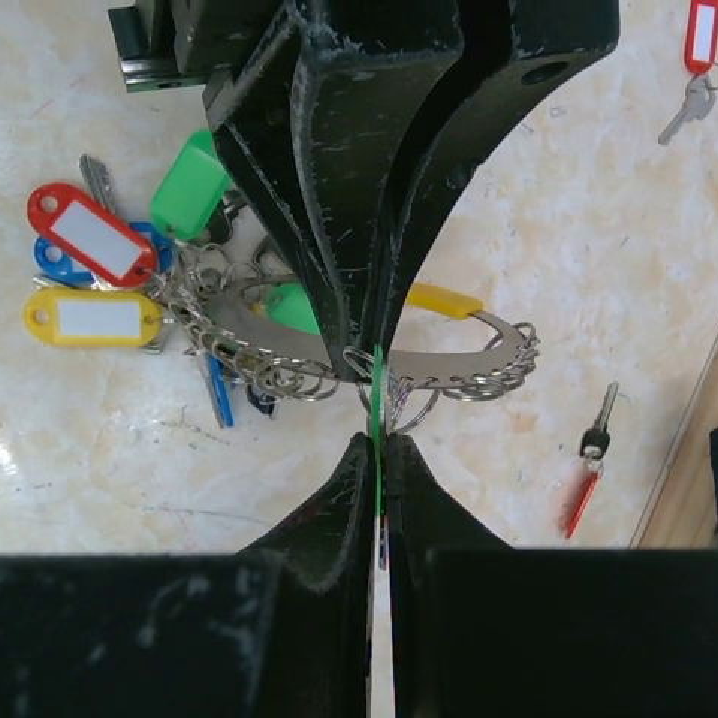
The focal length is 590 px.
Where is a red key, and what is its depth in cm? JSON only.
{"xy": [65, 216], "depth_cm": 21.4}
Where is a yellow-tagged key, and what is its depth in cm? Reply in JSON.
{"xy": [65, 317], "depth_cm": 22.5}
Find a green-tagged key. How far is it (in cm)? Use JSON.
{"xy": [187, 198], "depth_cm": 22.7}
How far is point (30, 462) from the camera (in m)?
0.235
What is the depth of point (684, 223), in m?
0.376
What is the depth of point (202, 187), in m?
0.228
